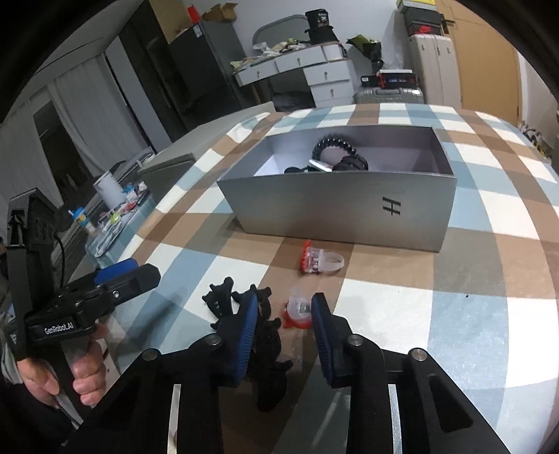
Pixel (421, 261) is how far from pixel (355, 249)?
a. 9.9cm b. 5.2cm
b
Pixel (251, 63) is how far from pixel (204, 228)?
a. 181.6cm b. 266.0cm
a
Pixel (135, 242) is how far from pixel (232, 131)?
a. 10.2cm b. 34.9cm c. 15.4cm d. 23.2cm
b
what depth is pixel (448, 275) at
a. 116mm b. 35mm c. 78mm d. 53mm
a
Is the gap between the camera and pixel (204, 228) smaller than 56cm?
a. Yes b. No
a
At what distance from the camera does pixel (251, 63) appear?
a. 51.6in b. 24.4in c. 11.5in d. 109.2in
a
